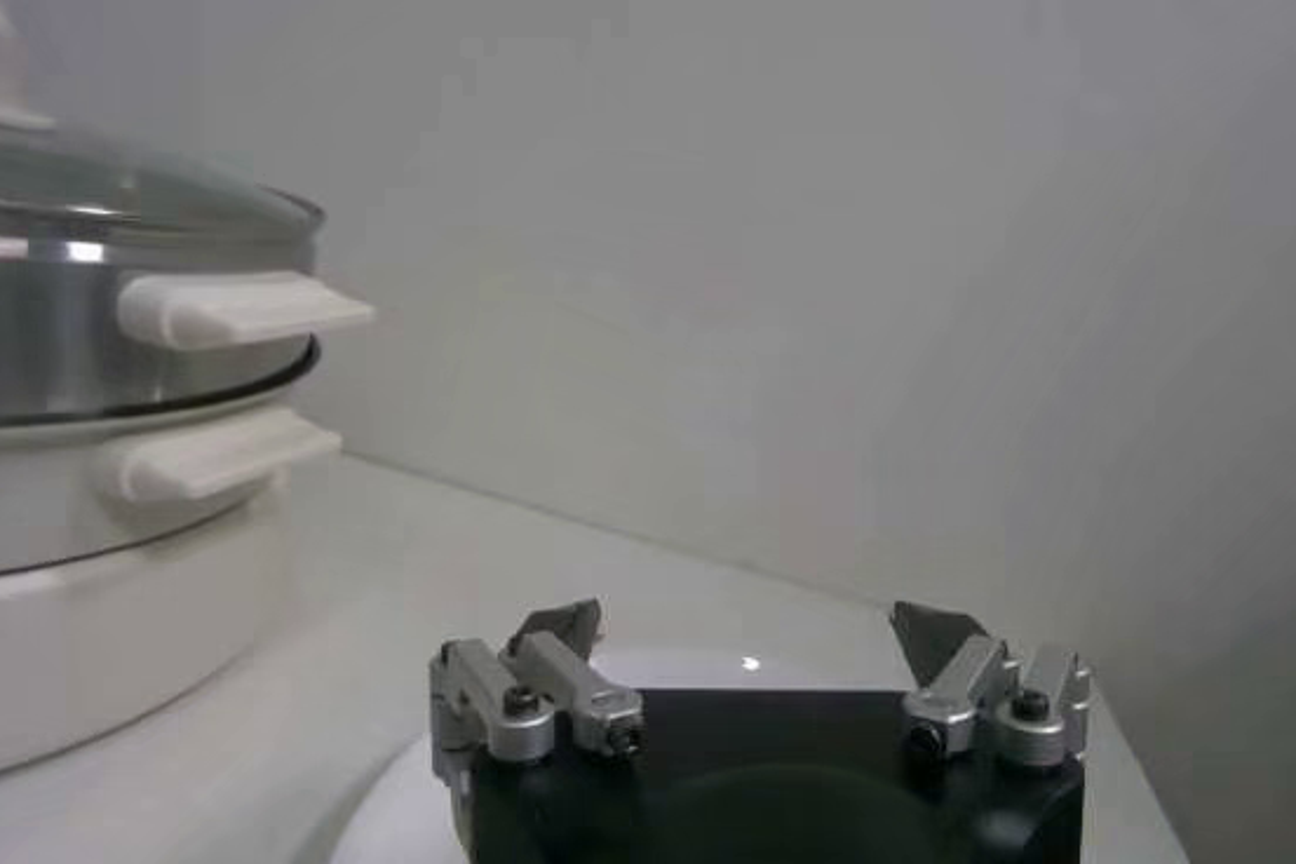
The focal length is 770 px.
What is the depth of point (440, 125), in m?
0.579
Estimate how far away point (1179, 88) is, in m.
0.467
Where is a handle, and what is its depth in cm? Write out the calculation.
Location: (184, 311)
Endpoints: (118, 313), (371, 307)
Size in pixels = sqrt((371 - 118)^2 + (313 - 307)^2) = 253 px
True size: about 9.2 cm
Distance = focal length * true size / size in pixels = 770 * 9.2 / 253 = 28.0 cm
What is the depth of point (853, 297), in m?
0.541
